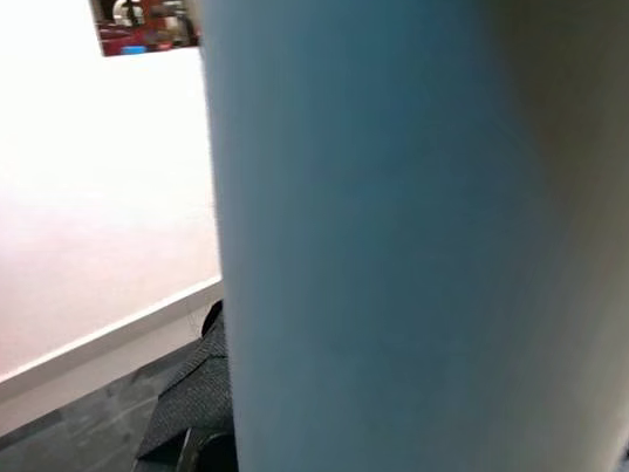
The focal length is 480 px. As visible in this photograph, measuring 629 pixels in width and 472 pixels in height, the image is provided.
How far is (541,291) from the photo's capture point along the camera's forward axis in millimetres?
44

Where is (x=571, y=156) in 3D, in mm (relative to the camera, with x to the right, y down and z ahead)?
(21, -7, 39)

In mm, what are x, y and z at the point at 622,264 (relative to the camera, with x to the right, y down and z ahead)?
(29, 3, 44)

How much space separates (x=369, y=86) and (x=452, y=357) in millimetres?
27

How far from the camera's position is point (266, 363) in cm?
5.4

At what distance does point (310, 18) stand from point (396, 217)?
18 millimetres

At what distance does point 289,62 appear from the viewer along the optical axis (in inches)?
1.56

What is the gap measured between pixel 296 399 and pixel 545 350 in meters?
0.027

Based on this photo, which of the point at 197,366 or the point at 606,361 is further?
the point at 197,366

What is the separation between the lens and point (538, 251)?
4.2 cm

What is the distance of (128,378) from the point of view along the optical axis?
14.10 inches

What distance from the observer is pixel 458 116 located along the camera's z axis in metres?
0.037

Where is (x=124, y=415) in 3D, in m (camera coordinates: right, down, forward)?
(-0.132, 0.125, 0.326)

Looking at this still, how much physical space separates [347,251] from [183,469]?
0.131 ft

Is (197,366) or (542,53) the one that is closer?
(542,53)

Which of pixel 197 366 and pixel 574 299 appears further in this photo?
pixel 197 366

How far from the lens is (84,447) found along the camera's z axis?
30.6cm

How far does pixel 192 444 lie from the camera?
0.064 meters

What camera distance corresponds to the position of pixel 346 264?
4.5 centimetres
